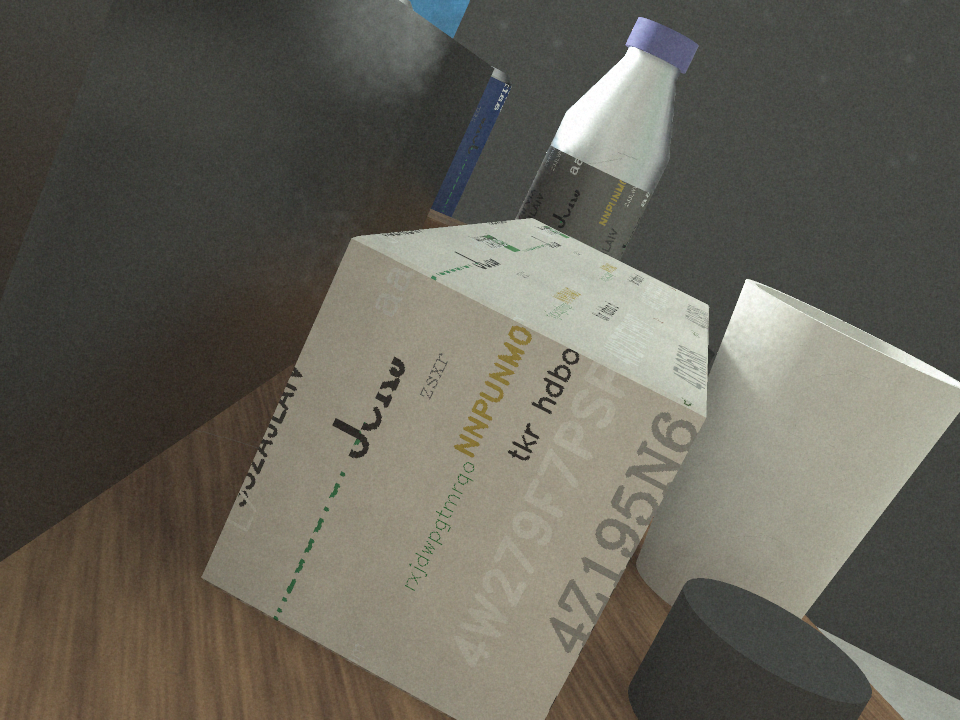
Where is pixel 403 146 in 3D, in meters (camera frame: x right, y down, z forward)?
(-0.026, -0.074, 0.394)

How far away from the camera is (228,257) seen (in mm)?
249

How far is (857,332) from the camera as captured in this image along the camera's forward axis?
361 mm

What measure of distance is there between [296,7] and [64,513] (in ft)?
0.352

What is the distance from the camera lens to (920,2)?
8.358ft

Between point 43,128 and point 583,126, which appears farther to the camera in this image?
point 583,126

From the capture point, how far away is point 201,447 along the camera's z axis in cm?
28.5

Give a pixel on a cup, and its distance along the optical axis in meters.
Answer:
[793, 452], 0.308 meters

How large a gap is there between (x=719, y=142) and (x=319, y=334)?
8.460 ft

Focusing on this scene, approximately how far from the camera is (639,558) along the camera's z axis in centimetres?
34.8

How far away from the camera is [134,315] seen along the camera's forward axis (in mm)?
207

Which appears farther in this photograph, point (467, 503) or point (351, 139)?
point (351, 139)

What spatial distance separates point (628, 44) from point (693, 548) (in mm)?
266

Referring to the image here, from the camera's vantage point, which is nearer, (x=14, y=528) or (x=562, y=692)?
(x=14, y=528)

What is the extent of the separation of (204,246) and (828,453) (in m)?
0.175

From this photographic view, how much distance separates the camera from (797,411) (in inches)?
12.05

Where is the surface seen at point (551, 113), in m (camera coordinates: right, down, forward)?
(0.172, -0.592, 2.731)

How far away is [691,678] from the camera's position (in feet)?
0.799
